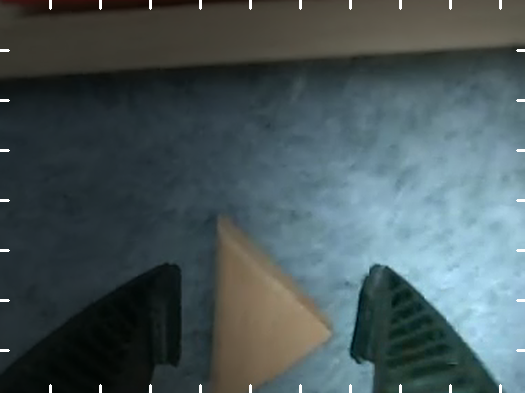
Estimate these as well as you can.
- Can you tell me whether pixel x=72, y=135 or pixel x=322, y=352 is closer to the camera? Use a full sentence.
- In the depth comparison of pixel x=72, y=135 and pixel x=322, y=352, the closer one is pixel x=72, y=135.
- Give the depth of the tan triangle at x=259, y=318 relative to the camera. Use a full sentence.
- Looking through the camera, the tan triangle at x=259, y=318 is about 0.130 meters away.
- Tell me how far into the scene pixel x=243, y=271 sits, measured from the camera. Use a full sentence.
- The camera is separated from pixel x=243, y=271 by 0.125 meters.
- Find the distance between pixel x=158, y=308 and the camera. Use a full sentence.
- The z-distance from the camera to pixel x=158, y=308 is 0.111 meters.
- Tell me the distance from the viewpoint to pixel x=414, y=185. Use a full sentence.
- From the viewpoint of this photo, pixel x=414, y=185 is 0.124 meters away.
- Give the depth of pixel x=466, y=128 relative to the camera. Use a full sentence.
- Pixel x=466, y=128 appears at a camera distance of 0.119 meters.
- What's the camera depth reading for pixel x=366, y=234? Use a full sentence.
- The scene depth at pixel x=366, y=234 is 0.128 meters.
